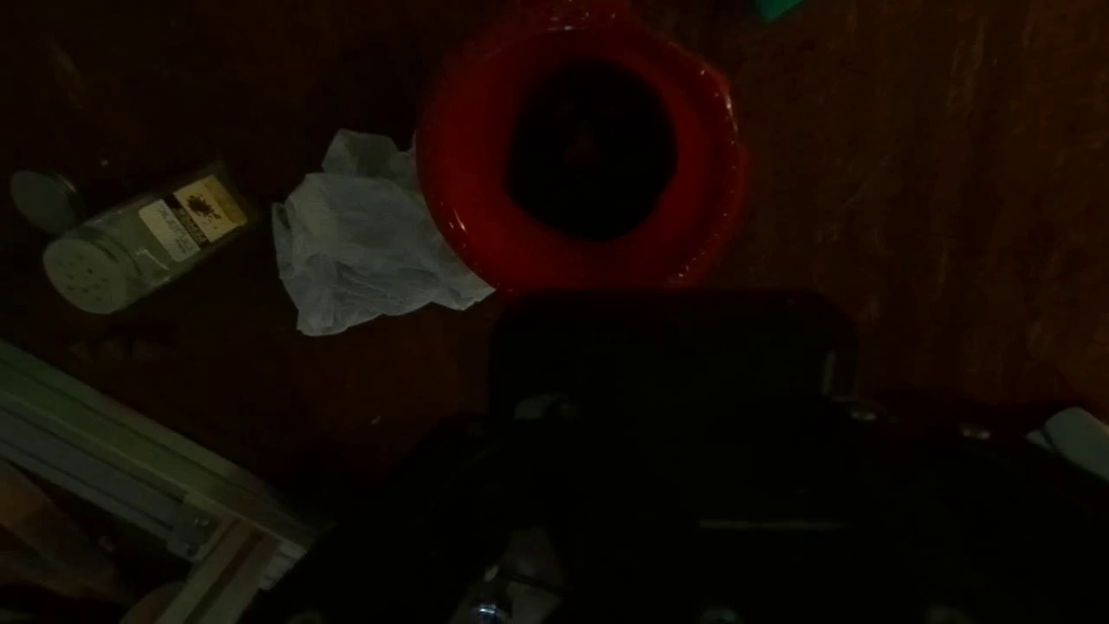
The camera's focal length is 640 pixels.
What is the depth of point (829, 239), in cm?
33.1
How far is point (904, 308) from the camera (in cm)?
34.3
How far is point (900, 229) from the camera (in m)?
0.32
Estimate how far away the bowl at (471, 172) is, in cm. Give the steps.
Physical size ≈ 14.7 cm
Edges: (415, 152), (739, 139)
Apparent size = √((739 - 415)² + (152 - 139)²) = 324 px
Distance = focal length × physical size / apparent size = 640 × 14.7 / 324 = 29.0 cm
